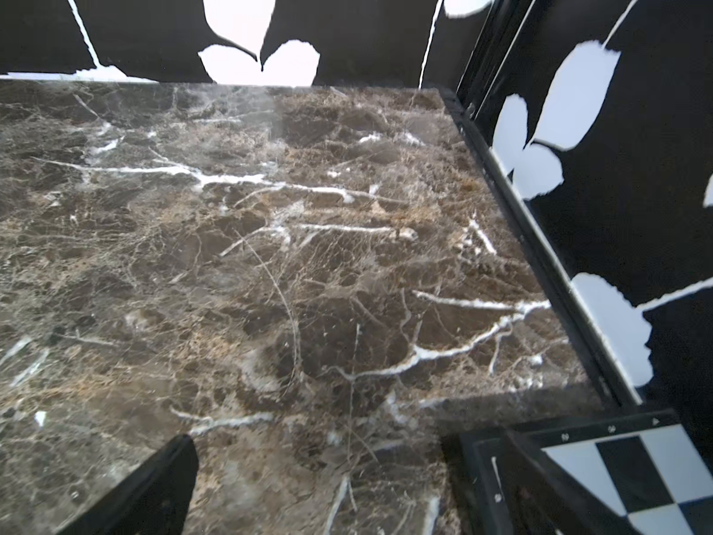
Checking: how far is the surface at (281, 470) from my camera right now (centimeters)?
17.0 cm

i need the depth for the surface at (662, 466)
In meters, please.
0.181 m

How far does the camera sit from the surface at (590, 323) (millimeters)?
313 mm

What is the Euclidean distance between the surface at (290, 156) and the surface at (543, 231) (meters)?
0.307 m

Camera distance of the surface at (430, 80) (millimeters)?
421 mm

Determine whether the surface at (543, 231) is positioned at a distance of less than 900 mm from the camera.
yes

